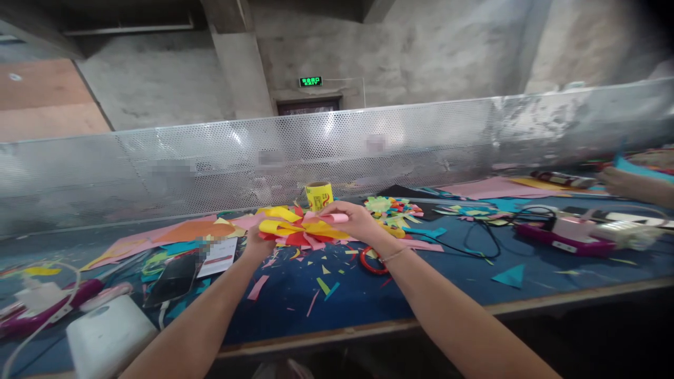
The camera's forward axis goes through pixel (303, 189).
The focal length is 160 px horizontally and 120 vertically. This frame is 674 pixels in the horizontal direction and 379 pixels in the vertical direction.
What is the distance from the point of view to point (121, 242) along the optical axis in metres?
0.586

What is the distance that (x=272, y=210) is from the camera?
41.6 cm

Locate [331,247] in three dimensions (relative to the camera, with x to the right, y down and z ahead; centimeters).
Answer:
(7.1, 19.4, 41.6)

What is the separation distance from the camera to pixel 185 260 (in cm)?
42.5

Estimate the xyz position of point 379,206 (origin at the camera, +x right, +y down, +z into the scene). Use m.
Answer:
(0.266, 0.080, 0.573)

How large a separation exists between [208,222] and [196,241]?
171 millimetres

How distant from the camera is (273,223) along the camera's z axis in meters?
0.252

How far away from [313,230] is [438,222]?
1.327 ft

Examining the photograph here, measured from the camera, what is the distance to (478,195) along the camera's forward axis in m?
0.638

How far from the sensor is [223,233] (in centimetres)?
54.5

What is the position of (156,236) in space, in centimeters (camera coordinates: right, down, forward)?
(-53.3, 22.7, 59.5)

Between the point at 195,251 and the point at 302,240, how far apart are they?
351mm

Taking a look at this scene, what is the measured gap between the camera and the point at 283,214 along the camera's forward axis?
1.258ft

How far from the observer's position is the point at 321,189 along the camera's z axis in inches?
20.81

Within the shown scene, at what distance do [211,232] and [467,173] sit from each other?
1262 millimetres

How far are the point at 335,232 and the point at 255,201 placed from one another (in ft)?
1.978

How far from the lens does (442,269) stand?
0.308 metres
